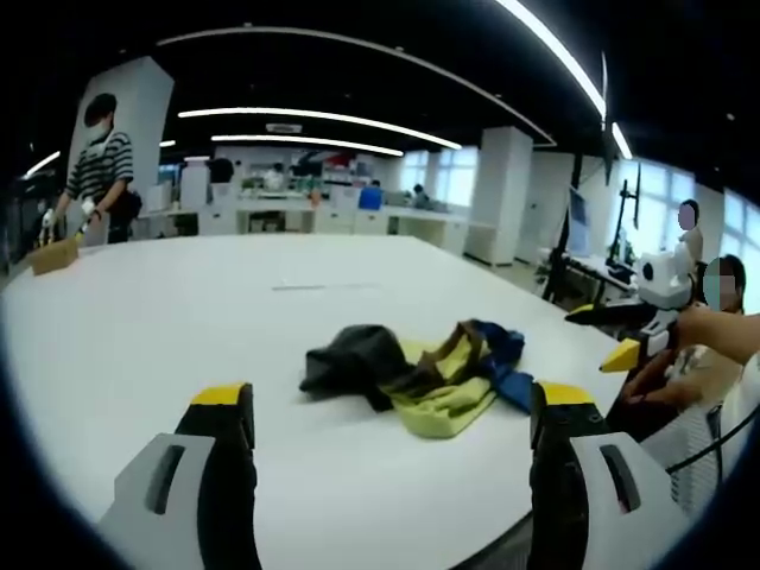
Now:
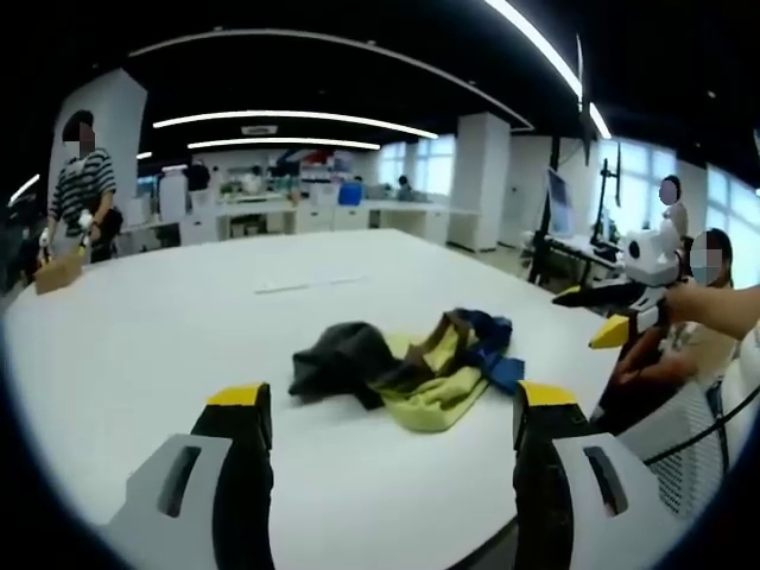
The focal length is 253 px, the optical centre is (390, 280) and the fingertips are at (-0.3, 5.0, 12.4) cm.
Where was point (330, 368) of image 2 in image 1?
[343, 368]
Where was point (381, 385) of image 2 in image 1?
[393, 388]
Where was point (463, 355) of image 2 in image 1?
[475, 366]
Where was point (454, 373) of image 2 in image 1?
[464, 382]
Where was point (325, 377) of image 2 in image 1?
[337, 376]
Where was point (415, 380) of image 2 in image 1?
[425, 386]
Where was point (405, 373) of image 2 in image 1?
[417, 378]
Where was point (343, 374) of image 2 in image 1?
[356, 375]
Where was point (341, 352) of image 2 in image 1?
[356, 353]
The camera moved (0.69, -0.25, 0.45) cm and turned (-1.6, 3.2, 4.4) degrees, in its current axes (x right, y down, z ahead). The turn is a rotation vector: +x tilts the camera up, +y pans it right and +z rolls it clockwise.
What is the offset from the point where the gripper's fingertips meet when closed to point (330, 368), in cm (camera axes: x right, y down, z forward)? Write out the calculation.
Match in image 1: (343, 368)
Lens distortion: small
Corrected for the turn = (343, 368) rotated by (1.6, -3.2, -4.4) degrees = (335, 365)
Disparity in x = 335 − 330 = 5 px, too small to triangulate
Estimated depth ≈ 26.9 cm
Right of the camera ≈ -6.8 cm
Down from the camera ≈ 10.0 cm
Offset = (right, down, depth) − fingertips = (-6.8, 10.0, 26.9) − (-0.3, 5.0, 12.4) = (-6.5, 5.0, 14.5) cm
Between the fingers? no
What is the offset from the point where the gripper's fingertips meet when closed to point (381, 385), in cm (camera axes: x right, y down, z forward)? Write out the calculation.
Match in image 1: (393, 388)
Lens distortion: small
Corrected for the turn = (393, 388) rotated by (1.6, -3.2, -4.4) degrees = (387, 380)
Disparity in x = 387 − 381 = 6 px, too small to triangulate
Estimated depth ≈ 26.5 cm
Right of the camera ≈ -1.0 cm
Down from the camera ≈ 11.7 cm
Offset = (right, down, depth) − fingertips = (-1.0, 11.7, 26.5) − (-0.3, 5.0, 12.4) = (-0.7, 6.7, 14.1) cm
Between the fingers? no
